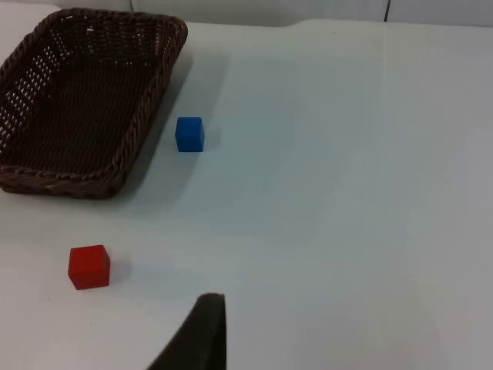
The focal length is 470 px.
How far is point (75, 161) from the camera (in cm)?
53.2
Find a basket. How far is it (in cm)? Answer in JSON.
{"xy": [150, 108], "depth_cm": 52.7}
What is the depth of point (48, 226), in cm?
48.3
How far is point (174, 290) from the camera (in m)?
0.432
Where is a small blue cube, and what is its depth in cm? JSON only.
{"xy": [190, 134], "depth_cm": 52.7}
